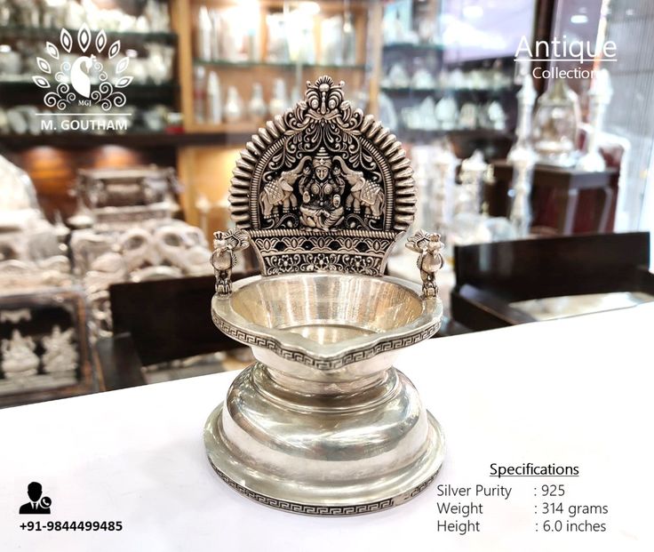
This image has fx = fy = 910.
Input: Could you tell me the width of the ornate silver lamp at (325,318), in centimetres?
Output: 8.1 cm
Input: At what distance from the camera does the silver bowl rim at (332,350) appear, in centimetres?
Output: 27.2 cm
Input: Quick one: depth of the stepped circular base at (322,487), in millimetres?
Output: 298 mm
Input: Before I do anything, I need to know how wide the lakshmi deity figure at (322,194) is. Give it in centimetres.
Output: 1.7 cm
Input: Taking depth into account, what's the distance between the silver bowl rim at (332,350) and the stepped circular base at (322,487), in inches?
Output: 2.1 in
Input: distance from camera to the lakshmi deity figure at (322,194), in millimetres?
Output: 345 mm
